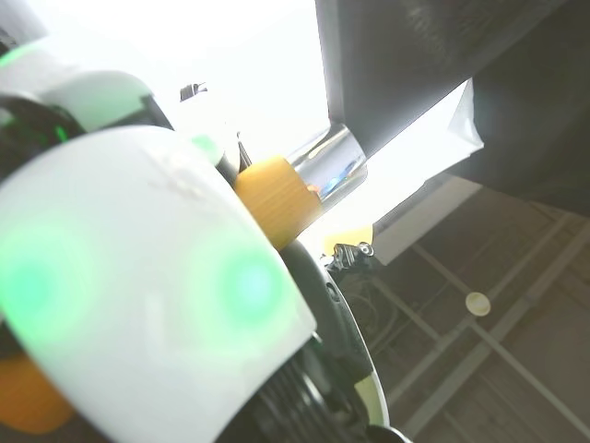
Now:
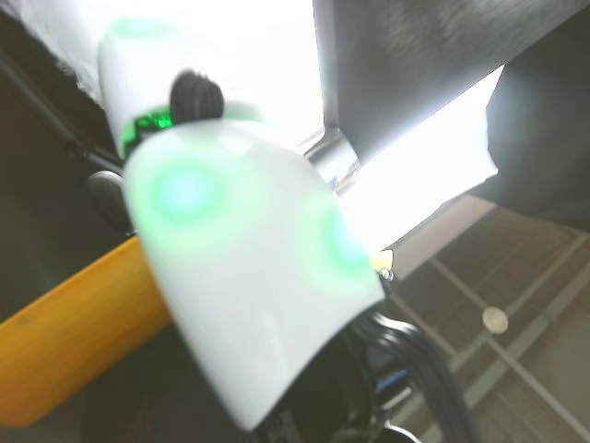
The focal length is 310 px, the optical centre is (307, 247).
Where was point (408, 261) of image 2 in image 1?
[391, 248]
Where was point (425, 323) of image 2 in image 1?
[409, 309]
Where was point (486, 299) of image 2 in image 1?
[468, 284]
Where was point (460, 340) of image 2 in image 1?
[443, 324]
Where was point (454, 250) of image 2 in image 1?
[436, 236]
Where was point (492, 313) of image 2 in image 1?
[475, 297]
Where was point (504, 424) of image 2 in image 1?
[487, 405]
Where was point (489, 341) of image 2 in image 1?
[472, 324]
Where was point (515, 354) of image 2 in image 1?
[498, 337]
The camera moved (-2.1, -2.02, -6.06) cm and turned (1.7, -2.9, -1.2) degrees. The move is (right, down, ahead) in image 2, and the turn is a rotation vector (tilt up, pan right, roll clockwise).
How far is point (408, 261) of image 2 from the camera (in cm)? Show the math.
In image 1: (391, 248)
Lens distortion: small
Corrected for the turn = (391, 248) rotated by (-1.7, 2.9, 1.2) degrees = (408, 259)
Disparity in y = 259 - 261 = -2 px, too small to triangulate
Depth ≈ 217.5 cm
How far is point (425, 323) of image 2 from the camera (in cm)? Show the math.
In image 1: (409, 309)
Lens distortion: small
Corrected for the turn = (409, 309) rotated by (-1.7, 2.9, 1.2) degrees = (426, 322)
Disparity in x = 426 - 425 = 1 px, too small to triangulate
Depth ≈ 232.6 cm
